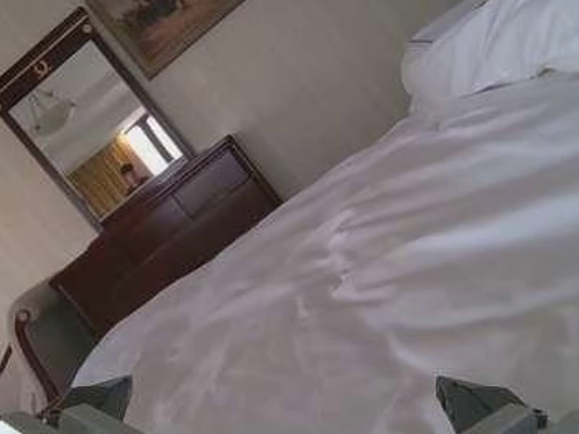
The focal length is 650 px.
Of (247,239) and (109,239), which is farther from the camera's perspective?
(109,239)

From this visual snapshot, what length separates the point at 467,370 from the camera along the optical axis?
410 mm

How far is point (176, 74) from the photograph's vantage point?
3.470m

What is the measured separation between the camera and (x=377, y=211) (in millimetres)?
804

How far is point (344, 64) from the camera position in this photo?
3.495 metres

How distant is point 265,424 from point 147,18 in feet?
10.574

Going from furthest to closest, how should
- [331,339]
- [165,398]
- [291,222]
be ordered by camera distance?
[291,222]
[165,398]
[331,339]

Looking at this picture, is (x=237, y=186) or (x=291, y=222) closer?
(x=291, y=222)

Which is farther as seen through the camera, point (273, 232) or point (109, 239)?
point (109, 239)

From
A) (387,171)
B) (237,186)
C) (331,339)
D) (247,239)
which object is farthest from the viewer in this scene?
(237,186)

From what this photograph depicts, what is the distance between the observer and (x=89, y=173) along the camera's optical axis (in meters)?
3.491

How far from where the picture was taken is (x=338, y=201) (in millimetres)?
1121

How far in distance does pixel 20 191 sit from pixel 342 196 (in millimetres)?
2871

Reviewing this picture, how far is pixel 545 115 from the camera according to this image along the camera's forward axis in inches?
27.80

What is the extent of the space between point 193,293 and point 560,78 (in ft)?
2.548

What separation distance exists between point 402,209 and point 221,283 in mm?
487

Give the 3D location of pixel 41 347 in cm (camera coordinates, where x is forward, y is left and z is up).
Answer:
(295.9, 116.6, -61.8)

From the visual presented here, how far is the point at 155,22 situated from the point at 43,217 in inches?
48.63

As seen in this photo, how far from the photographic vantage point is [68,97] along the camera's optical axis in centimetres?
343.0

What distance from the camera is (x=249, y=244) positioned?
1.372 m

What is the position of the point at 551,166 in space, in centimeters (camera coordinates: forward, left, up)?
(59.1, -23.4, 4.4)

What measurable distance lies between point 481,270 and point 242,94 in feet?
10.154

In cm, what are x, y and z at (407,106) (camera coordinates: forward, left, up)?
(351.3, -62.6, 59.0)
